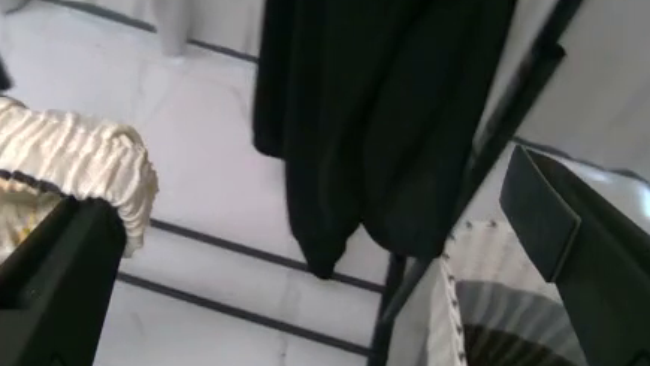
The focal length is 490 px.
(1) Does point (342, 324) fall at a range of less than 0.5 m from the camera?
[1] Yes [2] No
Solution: 2
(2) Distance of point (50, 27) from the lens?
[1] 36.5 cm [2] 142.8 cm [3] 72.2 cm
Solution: 2
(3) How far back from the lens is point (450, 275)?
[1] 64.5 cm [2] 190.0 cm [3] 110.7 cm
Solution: 1
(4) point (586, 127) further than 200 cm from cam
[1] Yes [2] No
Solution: 2
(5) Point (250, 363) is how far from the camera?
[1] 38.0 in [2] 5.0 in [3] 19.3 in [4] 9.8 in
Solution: 1
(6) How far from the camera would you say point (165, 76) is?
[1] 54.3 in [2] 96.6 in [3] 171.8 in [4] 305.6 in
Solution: 1
